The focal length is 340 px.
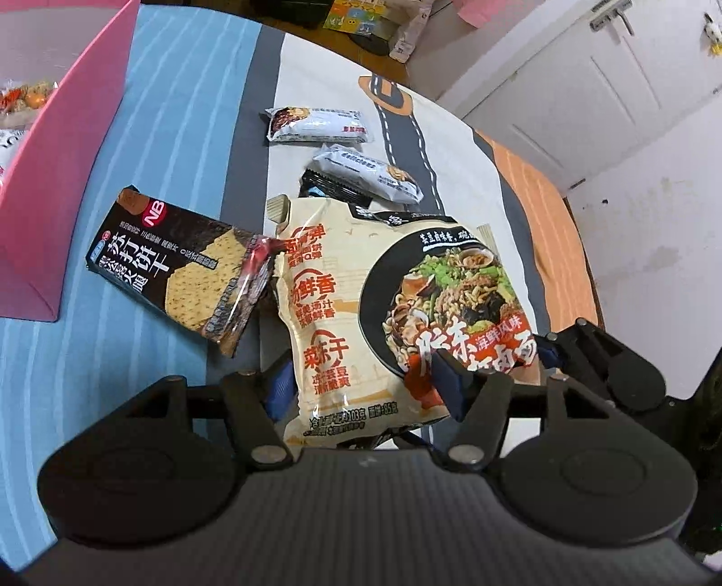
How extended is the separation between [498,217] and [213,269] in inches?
12.91

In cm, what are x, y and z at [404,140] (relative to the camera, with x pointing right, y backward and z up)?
(4.3, -33.9, 14.9)

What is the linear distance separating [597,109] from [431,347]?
1.412 metres

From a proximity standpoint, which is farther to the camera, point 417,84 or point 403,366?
point 417,84

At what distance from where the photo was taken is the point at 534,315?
1.085 ft

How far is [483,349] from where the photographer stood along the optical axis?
18.3 cm

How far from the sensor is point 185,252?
15.0 cm

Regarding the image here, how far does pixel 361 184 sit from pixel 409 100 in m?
0.203

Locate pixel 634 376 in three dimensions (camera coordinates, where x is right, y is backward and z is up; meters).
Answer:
(0.157, -0.144, -0.056)

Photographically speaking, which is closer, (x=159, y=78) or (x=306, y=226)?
(x=306, y=226)

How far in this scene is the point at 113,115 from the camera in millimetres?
177

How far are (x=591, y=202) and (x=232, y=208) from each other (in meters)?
1.719

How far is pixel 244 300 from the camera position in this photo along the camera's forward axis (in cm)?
15.0

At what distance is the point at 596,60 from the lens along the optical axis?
0.782 metres

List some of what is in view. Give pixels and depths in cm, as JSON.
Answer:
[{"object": "dark sachet", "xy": [330, 187], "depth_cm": 25.0}, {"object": "noodle pack", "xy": [397, 316], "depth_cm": 16.6}, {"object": "desk", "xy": [181, 135], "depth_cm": 20.5}]

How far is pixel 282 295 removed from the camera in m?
0.160

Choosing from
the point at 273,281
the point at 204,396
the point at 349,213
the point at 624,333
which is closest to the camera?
the point at 204,396

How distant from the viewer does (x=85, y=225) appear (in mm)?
148
